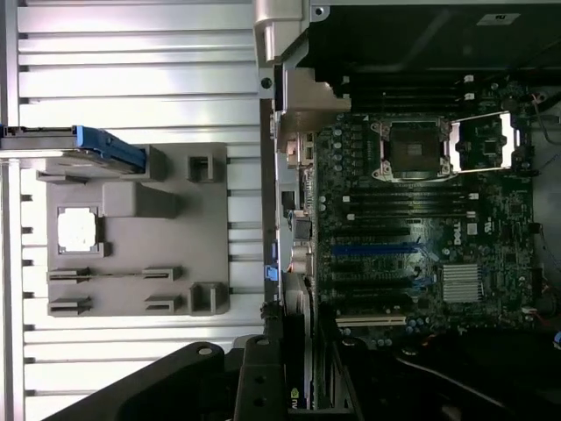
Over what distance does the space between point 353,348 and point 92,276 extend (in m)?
0.38

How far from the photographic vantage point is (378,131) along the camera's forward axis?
406mm

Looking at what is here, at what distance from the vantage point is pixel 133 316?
0.42m

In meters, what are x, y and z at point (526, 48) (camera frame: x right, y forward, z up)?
(0.257, 0.355, 0.173)

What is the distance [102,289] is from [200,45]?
32.3 centimetres

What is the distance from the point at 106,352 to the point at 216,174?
257mm

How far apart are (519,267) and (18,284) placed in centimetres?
61.1

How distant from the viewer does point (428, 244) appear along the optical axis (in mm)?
407

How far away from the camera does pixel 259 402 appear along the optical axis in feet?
0.25

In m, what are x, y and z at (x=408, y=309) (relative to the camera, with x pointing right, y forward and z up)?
(0.153, 0.406, -0.111)

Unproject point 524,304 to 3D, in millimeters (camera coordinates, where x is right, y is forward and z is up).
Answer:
(293, 408, -108)

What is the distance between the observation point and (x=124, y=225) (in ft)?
1.37

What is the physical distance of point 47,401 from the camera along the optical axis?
422 mm

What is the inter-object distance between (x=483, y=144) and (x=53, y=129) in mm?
444

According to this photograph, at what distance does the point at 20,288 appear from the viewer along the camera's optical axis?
42.3cm

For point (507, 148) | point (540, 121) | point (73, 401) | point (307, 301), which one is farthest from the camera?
point (73, 401)

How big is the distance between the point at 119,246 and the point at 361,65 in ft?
1.18

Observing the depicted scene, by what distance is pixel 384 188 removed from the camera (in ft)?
1.33

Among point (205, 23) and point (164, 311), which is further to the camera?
point (205, 23)

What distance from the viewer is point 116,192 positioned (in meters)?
0.28

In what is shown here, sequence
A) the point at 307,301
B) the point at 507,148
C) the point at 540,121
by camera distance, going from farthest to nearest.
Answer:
1. the point at 540,121
2. the point at 507,148
3. the point at 307,301

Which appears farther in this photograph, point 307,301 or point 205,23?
point 205,23
